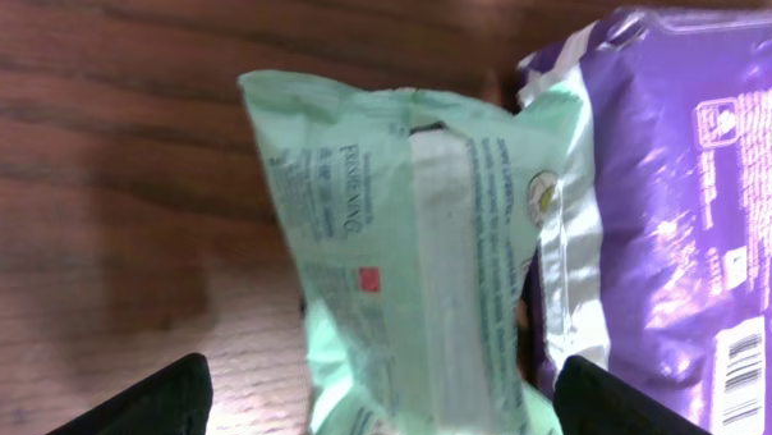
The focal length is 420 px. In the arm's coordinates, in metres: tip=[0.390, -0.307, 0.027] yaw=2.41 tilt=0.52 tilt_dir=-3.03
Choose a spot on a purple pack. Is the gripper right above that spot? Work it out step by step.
Purple pack: pixel (661, 264)
Where the gripper would land: (377, 378)
Error right in the picture ~ 0.064 m
Error up in the picture ~ 0.026 m
Picture right, in the arm's axes = (cos(yaw), sin(yaw)) = (cos(2.41), sin(2.41)) = (-0.744, 0.668)
Picture up, in the arm's axes = (-sin(yaw), cos(yaw)) = (-0.668, -0.744)
Move = error right * picture right + error up * picture up = 0.064 * (-0.744, 0.668) + 0.026 * (-0.668, -0.744) = (-0.065, 0.023) m
Target = tip + move = (0.390, -0.307) + (-0.065, 0.023) = (0.325, -0.284) m
Length of the move = sqrt((-0.065)**2 + 0.023**2) = 0.069 m
Lined up (within 0.02 m)? 0.069 >= 0.02, so no
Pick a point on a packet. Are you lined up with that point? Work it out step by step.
Packet: pixel (408, 170)
Where the gripper would land: (377, 378)
Error right in the picture ~ 0.003 m
Error up in the picture ~ 0.047 m
Picture right, in the arm's axes = (cos(yaw), sin(yaw)) = (cos(2.41), sin(2.41)) = (-0.744, 0.668)
Picture up, in the arm's axes = (-sin(yaw), cos(yaw)) = (-0.668, -0.744)
Move = error right * picture right + error up * picture up = 0.003 * (-0.744, 0.668) + 0.047 * (-0.668, -0.744) = (-0.034, -0.033) m
Target = tip + move = (0.390, -0.307) + (-0.034, -0.033) = (0.356, -0.340) m
Length of the move = sqrt((-0.034)**2 + (-0.033)**2) = 0.047 m
Lined up (within 0.02 m)? 0.047 >= 0.02, so no
